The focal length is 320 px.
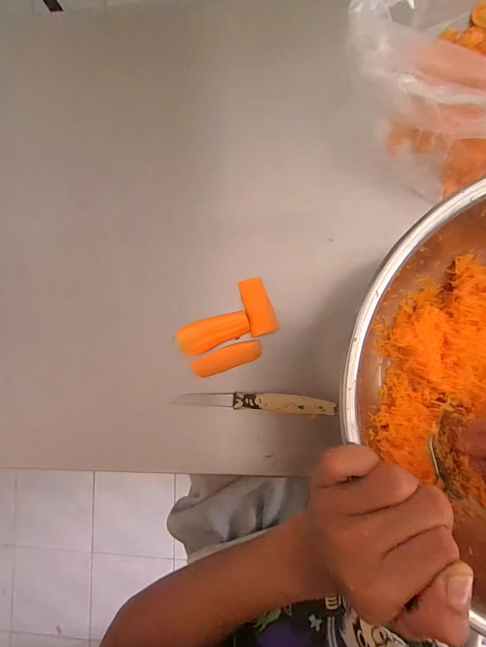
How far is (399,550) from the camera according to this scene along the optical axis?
0.555ft

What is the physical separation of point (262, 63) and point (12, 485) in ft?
6.072

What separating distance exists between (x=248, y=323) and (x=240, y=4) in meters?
1.516

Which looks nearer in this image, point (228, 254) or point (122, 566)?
point (122, 566)

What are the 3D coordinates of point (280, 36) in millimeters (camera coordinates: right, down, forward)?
(143, -1098, 1239)

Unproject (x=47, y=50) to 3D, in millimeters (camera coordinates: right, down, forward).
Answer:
(-674, -941, 1118)

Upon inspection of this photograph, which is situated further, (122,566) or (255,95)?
(255,95)

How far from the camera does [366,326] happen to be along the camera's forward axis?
202mm

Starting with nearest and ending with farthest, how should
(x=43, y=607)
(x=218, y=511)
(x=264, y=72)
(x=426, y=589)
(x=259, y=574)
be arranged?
(x=426, y=589)
(x=259, y=574)
(x=218, y=511)
(x=43, y=607)
(x=264, y=72)

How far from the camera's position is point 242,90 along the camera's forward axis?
52.34 inches

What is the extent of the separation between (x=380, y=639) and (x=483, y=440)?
0.175m

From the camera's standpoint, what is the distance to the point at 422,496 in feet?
0.574

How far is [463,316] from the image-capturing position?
283mm

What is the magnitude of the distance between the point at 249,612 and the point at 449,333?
288mm

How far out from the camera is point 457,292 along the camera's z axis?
287mm

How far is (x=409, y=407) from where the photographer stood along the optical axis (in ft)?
0.951

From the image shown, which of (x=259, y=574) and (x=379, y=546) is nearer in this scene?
(x=379, y=546)

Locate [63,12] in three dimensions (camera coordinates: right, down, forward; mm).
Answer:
(-613, -1067, 1112)

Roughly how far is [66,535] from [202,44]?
1924 mm

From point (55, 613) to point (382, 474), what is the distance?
1485mm

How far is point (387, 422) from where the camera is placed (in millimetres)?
289

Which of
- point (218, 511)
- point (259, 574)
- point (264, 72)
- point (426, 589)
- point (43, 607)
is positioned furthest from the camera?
point (264, 72)

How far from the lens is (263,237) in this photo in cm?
153.8
